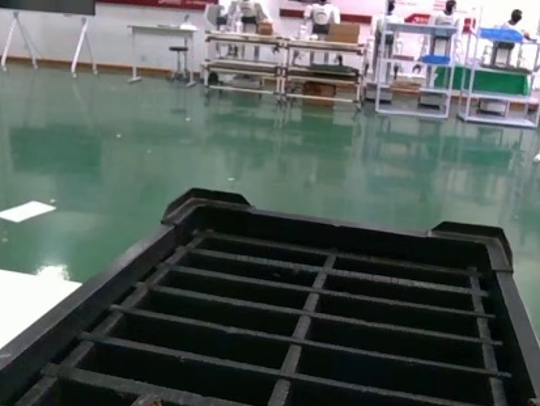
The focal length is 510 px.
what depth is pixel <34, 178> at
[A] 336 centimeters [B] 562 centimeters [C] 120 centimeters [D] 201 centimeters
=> A
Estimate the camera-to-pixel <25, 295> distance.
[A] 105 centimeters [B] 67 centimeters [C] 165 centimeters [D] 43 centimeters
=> B
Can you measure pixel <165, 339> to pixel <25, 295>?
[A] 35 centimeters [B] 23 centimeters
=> A
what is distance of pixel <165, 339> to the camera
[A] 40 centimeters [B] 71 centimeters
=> A
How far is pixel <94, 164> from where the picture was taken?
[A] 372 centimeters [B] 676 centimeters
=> A
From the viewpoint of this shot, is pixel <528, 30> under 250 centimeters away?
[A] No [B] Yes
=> A
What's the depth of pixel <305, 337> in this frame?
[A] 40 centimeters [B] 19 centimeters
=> A
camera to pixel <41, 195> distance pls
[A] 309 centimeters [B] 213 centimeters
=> A
